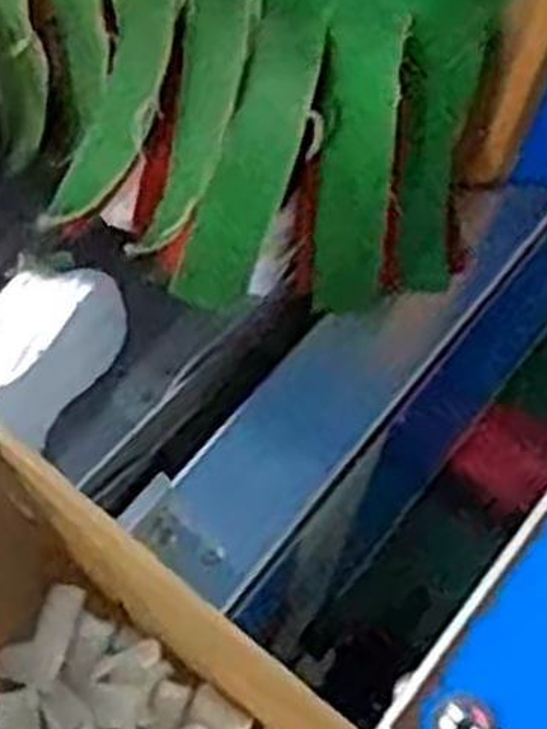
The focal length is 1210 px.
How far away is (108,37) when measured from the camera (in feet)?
2.643

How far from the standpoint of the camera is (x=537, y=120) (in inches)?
33.67

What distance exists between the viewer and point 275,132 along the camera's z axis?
0.775 meters

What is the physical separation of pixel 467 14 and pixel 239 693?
0.432 m

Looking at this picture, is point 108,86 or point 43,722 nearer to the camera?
point 43,722

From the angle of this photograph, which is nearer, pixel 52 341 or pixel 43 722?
pixel 43 722

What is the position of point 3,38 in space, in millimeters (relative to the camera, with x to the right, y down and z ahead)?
(-188, -227, 824)

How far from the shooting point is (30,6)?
2.595ft

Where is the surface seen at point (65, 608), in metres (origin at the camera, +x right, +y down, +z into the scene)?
(-0.121, 0.141, 0.700)

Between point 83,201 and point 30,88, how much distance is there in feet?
0.292

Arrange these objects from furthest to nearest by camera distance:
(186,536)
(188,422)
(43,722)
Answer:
(188,422), (186,536), (43,722)

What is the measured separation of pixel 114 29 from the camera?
80.1 cm

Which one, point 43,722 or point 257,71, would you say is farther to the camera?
point 257,71

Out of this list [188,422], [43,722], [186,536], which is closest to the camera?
[43,722]

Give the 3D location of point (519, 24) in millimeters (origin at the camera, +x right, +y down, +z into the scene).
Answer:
(153, -213, 765)

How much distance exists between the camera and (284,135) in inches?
30.48

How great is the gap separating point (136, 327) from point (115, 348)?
3.0cm

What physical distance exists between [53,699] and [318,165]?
38.0 centimetres

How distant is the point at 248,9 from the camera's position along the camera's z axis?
29.55 inches

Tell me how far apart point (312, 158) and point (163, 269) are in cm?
13.1

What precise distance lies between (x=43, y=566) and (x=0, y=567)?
0.082ft

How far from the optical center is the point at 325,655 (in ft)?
2.903

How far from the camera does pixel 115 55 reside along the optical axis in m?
0.811
